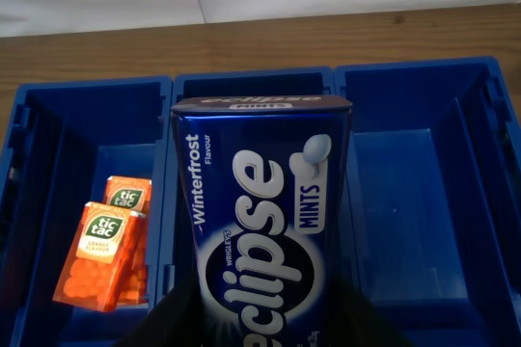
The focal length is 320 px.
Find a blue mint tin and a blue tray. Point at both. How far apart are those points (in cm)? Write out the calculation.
Blue mint tin: at (260, 222), depth ≈ 6.9 cm
Blue tray: at (338, 82), depth ≈ 19.0 cm
Offset in the image plane ≈ 7.9 cm
Depth offset = 19.0 - 6.9 = 12.1 cm
Total distance = √(offset in the image plane² + depth offset²) = √(7.9² + 12.1²) = 14.5 cm
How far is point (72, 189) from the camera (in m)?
0.233
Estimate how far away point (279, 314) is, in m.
0.077
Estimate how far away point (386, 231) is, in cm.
23.8
